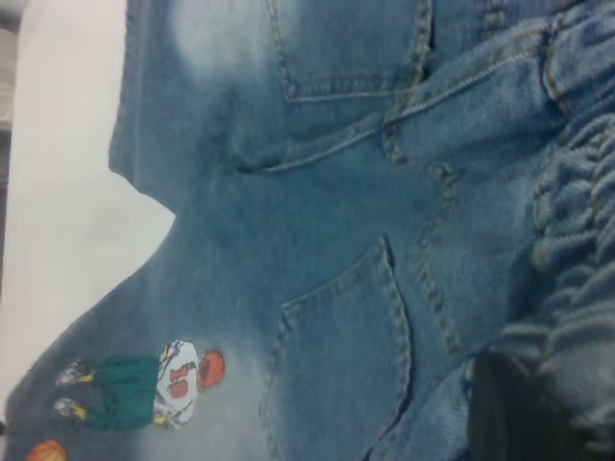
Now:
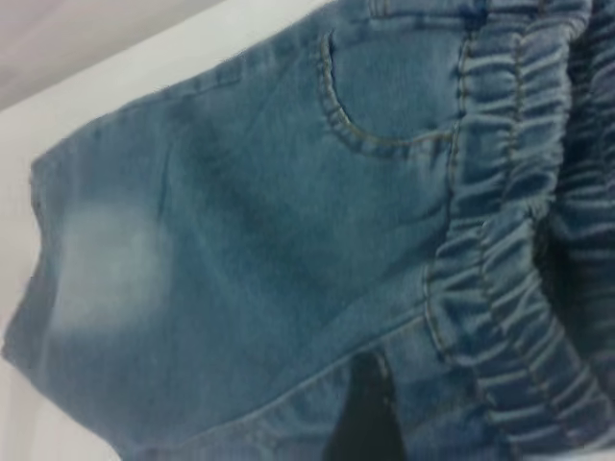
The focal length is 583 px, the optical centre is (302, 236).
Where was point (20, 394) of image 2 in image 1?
[103, 212]
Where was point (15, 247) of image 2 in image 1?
[91, 85]
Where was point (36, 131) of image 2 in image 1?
out of view
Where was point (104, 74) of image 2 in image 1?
out of view
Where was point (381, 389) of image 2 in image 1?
on the gripper
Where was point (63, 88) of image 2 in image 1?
out of view
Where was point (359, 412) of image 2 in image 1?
on the gripper
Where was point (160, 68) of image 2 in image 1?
out of view
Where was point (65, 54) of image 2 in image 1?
out of view
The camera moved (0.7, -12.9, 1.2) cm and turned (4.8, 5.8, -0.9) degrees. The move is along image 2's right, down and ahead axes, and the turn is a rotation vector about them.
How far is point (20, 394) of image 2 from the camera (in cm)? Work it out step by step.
In image 1: (103, 212)
Lens distortion: small
With the camera's turn undone = (103, 212) rotated by (-4.8, -5.8, 0.9) degrees = (35, 257)
Shift in y = 257 - 394 = -137 px
Pixels from centre = 257 - 236 = 21 px
Depth = (focal length × move down - pixels from centre × move ahead) / shift = (583 × (-12.9) - 21 × 1.2) / (-137) = (-7520.7 - 25.2) / (-137) = -7545.9 / (-137) = 55.1 cm
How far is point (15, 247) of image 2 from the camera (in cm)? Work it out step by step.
In image 1: (91, 85)
Lens distortion: small
With the camera's turn undone = (91, 85) rotated by (-4.8, -5.8, 0.9) degrees = (28, 127)
Shift in y = 127 - 247 = -120 px
Pixels from centre = 127 - 236 = -109 px
Depth = (focal length × move down - pixels from centre × move ahead) / shift = (583 × (-12.9) - (-109) × 1.2) / (-120) = (-7520.7 - (-130.8)) / (-120) = -7389.9 / (-120) = 61.6 cm
